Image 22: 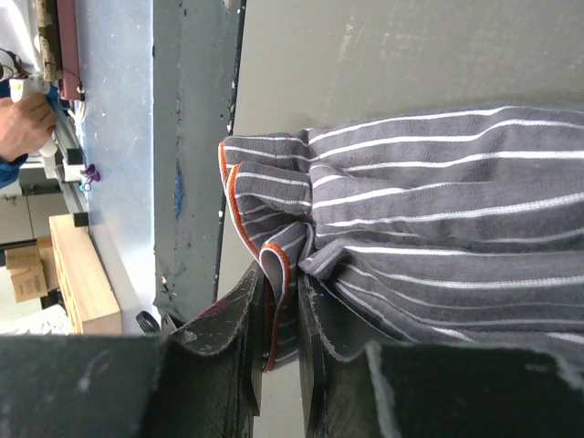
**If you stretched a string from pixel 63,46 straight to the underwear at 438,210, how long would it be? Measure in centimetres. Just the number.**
57.5

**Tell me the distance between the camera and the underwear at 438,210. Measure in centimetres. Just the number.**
8.7

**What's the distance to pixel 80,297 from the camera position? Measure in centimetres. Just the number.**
55.1

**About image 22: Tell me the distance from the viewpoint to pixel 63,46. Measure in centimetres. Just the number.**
48.1

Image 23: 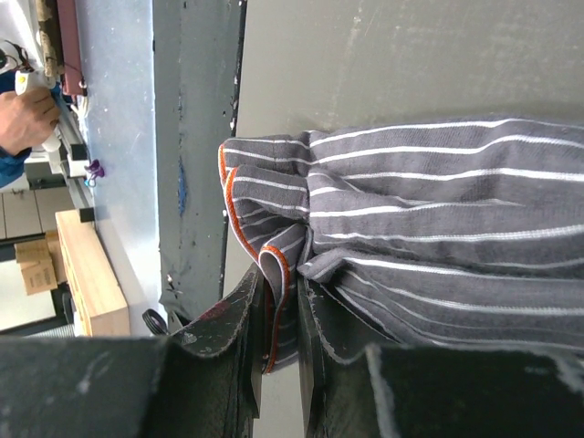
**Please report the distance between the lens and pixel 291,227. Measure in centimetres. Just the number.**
12.9

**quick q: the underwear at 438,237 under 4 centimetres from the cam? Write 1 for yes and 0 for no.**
0

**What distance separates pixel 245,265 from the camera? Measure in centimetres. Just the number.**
20.6

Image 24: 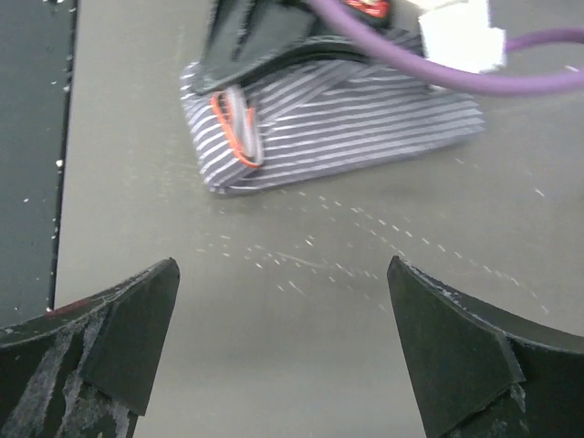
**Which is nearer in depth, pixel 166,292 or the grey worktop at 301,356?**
pixel 166,292

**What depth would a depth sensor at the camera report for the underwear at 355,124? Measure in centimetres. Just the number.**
26.2

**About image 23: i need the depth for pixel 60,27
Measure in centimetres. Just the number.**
46.7

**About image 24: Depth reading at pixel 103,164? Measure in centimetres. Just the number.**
25.2

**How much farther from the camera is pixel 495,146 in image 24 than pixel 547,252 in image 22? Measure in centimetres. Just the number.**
21.9

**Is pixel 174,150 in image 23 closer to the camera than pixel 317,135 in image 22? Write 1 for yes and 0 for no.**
0

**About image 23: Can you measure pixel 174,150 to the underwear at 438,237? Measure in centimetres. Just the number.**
21.3

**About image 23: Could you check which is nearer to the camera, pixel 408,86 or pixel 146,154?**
pixel 408,86

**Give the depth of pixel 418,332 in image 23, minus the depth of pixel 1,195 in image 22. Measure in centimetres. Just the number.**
-379.5

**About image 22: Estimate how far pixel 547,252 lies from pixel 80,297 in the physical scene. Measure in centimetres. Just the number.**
62.0

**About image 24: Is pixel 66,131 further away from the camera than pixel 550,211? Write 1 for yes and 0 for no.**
0

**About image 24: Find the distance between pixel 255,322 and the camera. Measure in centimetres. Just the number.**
26.4

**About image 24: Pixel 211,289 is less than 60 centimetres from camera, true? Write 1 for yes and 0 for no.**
1

